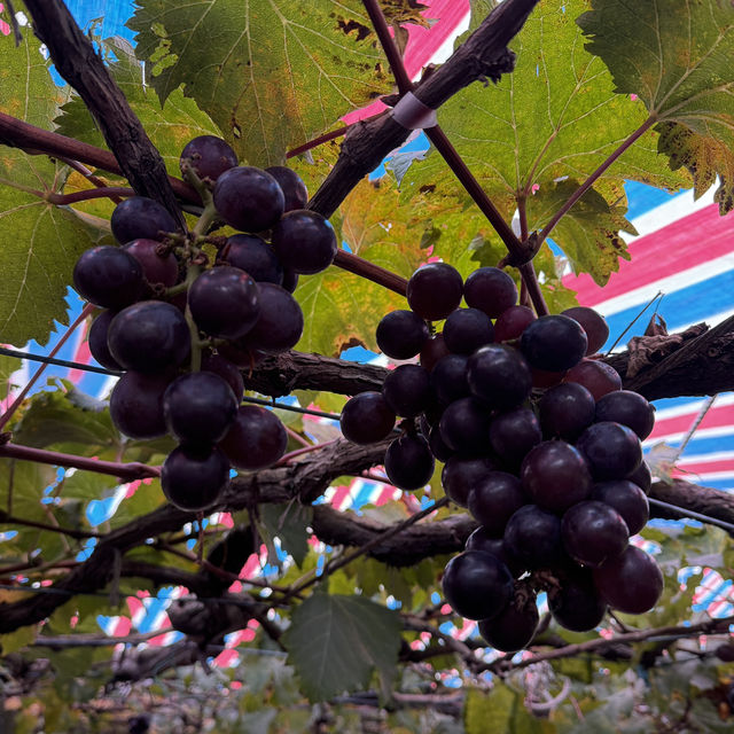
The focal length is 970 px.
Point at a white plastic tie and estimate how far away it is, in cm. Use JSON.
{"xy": [413, 112], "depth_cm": 30.7}
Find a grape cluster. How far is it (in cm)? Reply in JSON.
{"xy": [517, 452], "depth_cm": 30.7}
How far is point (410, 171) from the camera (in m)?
0.41
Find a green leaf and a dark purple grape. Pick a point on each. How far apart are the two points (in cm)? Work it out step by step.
Green leaf: pixel (341, 643), depth ≈ 63.9 cm
Dark purple grape: pixel (149, 336), depth ≈ 26.5 cm
Gap in the image plane ≈ 19.5 cm
Depth gap = 63.9 - 26.5 = 37.4 cm
Distance = √(gap in the image plane² + depth gap²) = √(19.5² + 37.4²) = 42.2 cm
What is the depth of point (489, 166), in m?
0.41
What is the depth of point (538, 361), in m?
0.31
